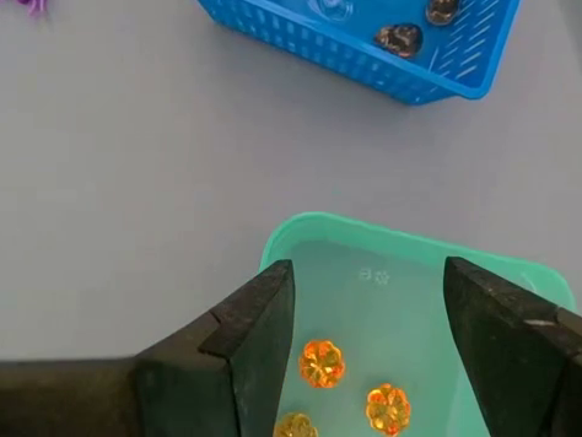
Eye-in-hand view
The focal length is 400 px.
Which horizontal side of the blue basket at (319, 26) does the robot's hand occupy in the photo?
right
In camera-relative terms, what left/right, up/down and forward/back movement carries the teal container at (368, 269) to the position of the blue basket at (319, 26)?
left by 25 millimeters / up by 106 millimeters / back by 50 millimeters
